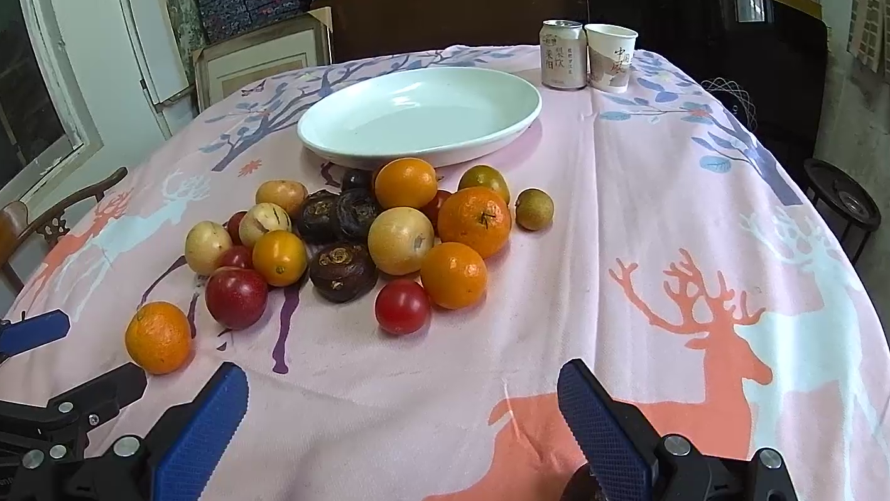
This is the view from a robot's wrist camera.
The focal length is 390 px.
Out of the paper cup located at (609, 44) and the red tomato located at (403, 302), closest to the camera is the red tomato.
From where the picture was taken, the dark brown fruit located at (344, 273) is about 22.9 cm away.
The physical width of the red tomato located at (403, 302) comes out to 3.0 cm.
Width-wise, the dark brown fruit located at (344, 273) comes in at 3.9 cm.
